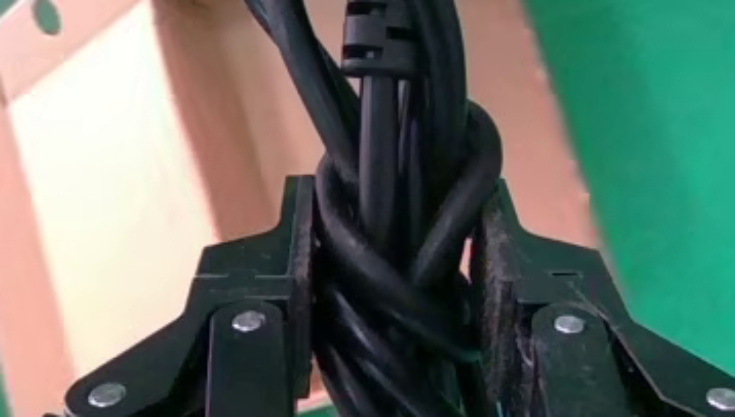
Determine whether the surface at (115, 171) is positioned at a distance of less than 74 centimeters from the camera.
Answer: Yes.
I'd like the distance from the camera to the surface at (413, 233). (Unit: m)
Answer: 0.154 meters.
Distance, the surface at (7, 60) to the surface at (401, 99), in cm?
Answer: 46.6 centimeters.
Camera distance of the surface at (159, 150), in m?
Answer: 0.481 meters.
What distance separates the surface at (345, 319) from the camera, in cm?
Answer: 14.9 centimeters.
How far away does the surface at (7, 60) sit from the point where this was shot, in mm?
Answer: 551 millimeters.
